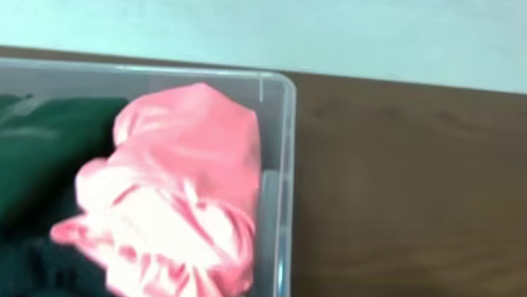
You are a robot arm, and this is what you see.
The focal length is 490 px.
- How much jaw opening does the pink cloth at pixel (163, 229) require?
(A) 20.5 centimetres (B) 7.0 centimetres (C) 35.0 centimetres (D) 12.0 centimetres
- D
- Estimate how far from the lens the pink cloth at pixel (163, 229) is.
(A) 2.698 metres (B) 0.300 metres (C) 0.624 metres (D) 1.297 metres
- B
